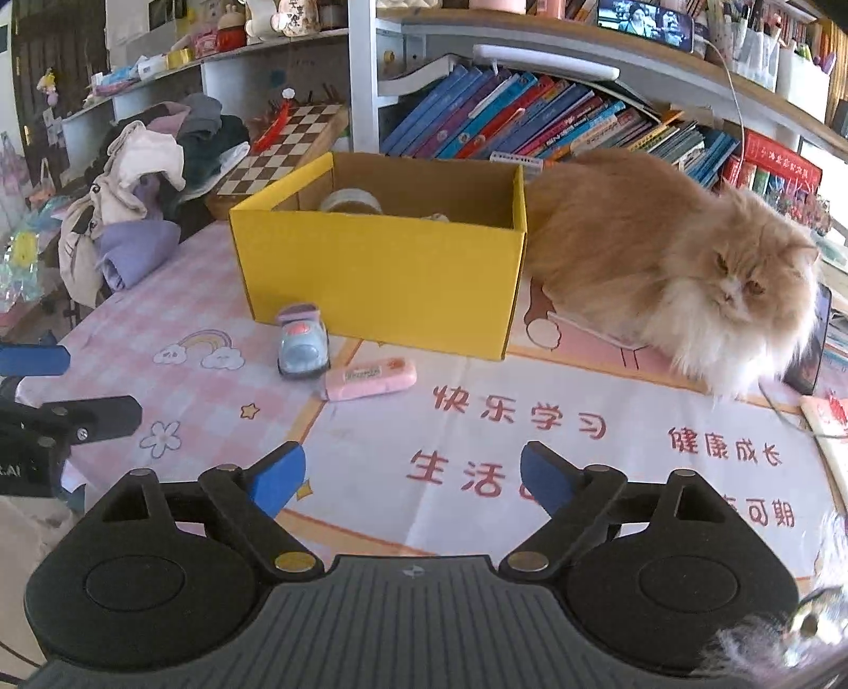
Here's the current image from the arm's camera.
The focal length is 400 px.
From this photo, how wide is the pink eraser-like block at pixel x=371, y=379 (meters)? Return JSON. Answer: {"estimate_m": 0.026}
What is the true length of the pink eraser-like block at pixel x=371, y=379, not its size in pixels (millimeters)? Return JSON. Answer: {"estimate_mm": 69}
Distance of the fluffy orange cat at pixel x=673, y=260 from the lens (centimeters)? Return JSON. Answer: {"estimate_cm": 30.9}
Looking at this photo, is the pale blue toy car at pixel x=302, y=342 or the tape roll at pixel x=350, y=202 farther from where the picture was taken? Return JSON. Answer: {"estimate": "tape roll"}
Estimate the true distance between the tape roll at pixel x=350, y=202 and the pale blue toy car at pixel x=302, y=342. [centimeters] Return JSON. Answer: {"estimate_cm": 18.1}
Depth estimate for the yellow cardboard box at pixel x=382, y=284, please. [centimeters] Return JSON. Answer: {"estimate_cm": 30.1}
